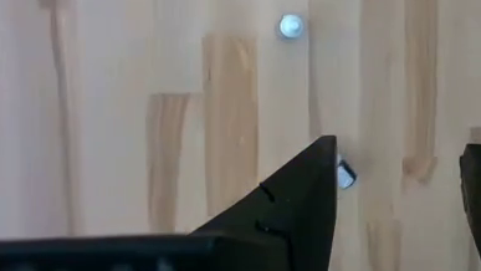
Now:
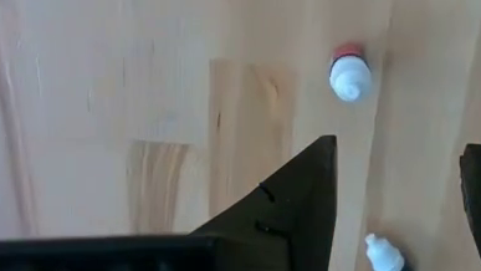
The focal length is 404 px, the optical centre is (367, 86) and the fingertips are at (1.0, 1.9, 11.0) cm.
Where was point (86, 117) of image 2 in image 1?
[119, 80]
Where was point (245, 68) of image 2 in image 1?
[224, 39]
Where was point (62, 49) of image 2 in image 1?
[105, 35]
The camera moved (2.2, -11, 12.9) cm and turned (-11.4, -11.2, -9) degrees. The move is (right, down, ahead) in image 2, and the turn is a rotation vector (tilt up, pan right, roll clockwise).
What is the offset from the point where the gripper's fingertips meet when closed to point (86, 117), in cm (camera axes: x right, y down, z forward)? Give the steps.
Match in image 1: (119, 80)
Lens distortion: small
With the camera's turn undone = (119, 80) rotated by (11.4, 11.2, 9) degrees = (221, -28)
Parallax in y = -28 - 117 = -145 px
Pixels from centre = -28 - 86 = -114 px
Depth = (focal length × move down - pixels from centre × move ahead) / parallax = (404 × (-11) - (-114) × 12.9) / (-145) = (-4444 - (-1470.6)) / (-145) = -2973.4 / (-145) = 20.5 cm
Right of the camera ≈ -14.5 cm
Down from the camera ≈ 1.6 cm
Offset = (right, down, depth) - fingertips = (-14.5, 1.6, 20.5) - (1.0, 1.9, 11.0) = (-15.5, -0.3, 9.5) cm
Between the fingers? no
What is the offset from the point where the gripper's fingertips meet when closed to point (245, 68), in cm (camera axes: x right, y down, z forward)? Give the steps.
Match in image 1: (224, 39)
Lens distortion: small
With the camera's turn undone = (224, 39) rotated by (11.4, 11.2, 9) degrees = (319, -57)
Parallax in y = -57 - 68 = -125 px
Pixels from centre = -57 - 86 = -143 px
Depth = (focal length × move down - pixels from centre × move ahead) / parallax = (404 × (-11) - (-143) × 12.9) / (-125) = (-4444 - (-1844.7)) / (-125) = -2599.3 / (-125) = 20.8 cm
Right of the camera = (x - centre x) × depth / focal length = (245 - 367) × 20.8 / 404 = -6.3 cm
Down from the camera = (y - centre y) × depth / focal length = (68 - 86) × 20.8 / 404 = -0.9 cm
Offset = (right, down, depth) - fingertips = (-6.3, -0.9, 20.8) - (1.0, 1.9, 11.0) = (-7.3, -2.8, 9.8) cm
Between the fingers? no
